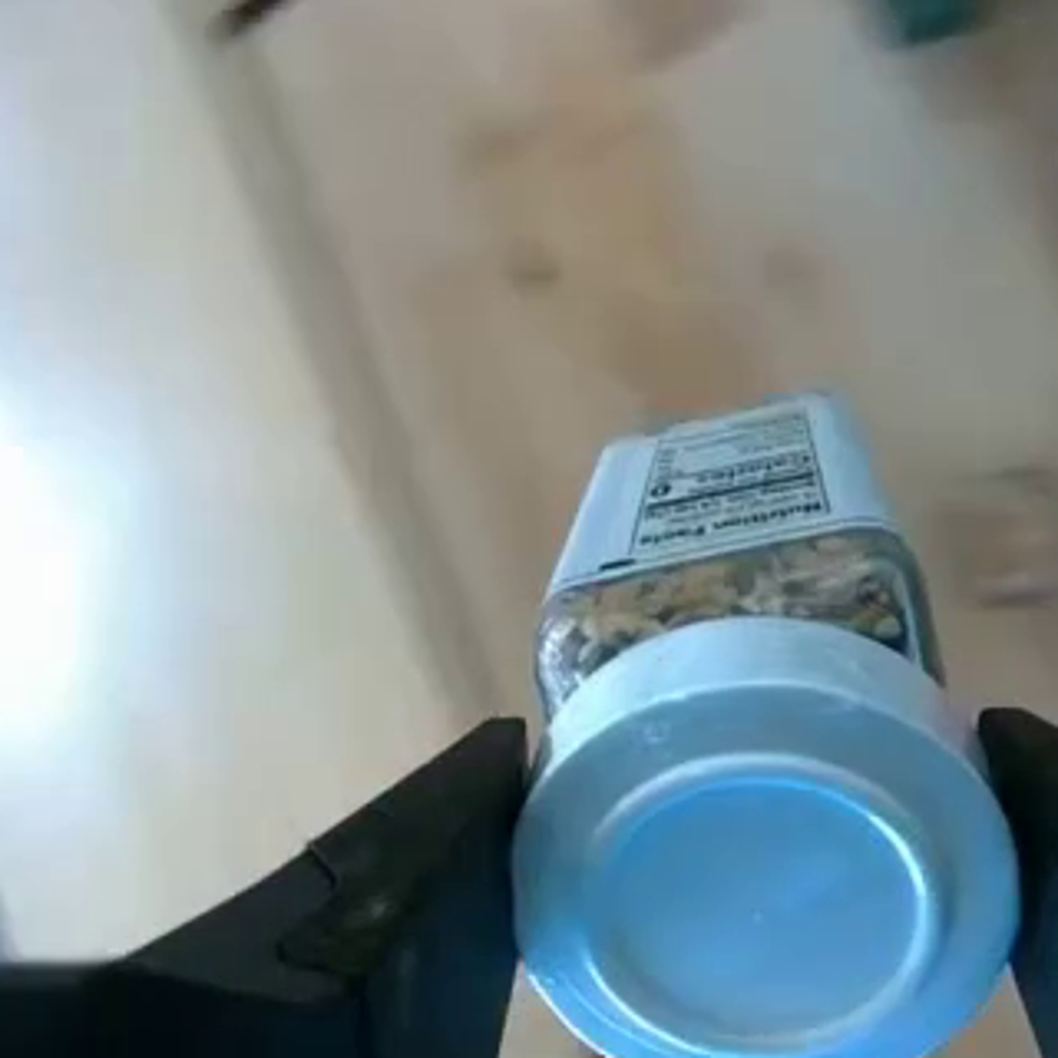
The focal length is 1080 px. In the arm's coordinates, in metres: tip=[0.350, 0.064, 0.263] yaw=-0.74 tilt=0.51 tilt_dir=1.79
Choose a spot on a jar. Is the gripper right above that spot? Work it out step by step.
Jar: at (765, 867)
Going straight down, the gripper lands at: (763, 761)
Error right in the image ≈ 0.008 m
Error up in the image ≈ -0.003 m
Image right, in the arm's axes = (cos(yaw), sin(yaw)) = (cos(-0.74), sin(-0.74)) = (0.738, -0.674)
Image up, in the arm's axes = (-sin(yaw), cos(yaw)) = (0.674, 0.738)
Move = error right · image right + error up · image up = 0.008 · (0.738, -0.674) + (-0.003) · (0.674, 0.738) = (0.004, -0.008) m
Goal = tip + move = (0.350, 0.064) + (0.004, -0.008) = (0.354, 0.056) m
Distance to move = √(0.004² + (-0.008)²) = 0.009 m
Lined up (within 0.02 m)? 0.009 < 0.02, so yes
